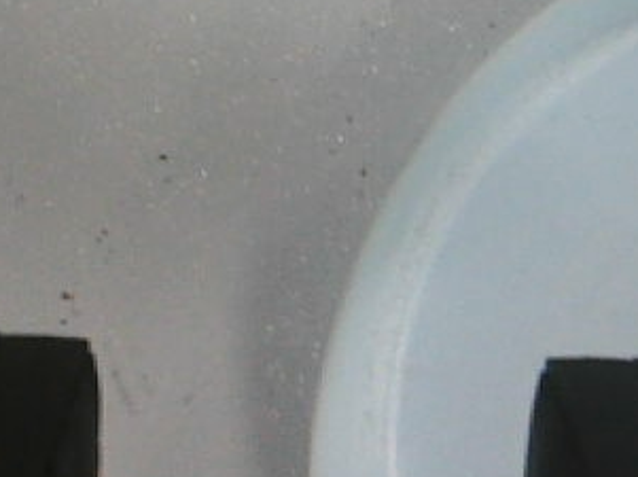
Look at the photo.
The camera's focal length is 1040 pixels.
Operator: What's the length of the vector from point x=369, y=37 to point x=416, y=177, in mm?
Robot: 26 mm
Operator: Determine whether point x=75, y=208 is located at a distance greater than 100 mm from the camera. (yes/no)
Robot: Yes
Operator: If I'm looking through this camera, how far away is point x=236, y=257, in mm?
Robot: 181 mm
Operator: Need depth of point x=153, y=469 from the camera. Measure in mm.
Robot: 182 mm
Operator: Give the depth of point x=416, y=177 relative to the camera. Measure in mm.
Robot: 180 mm
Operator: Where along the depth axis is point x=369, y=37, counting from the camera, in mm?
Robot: 179 mm
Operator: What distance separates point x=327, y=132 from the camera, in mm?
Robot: 179 mm
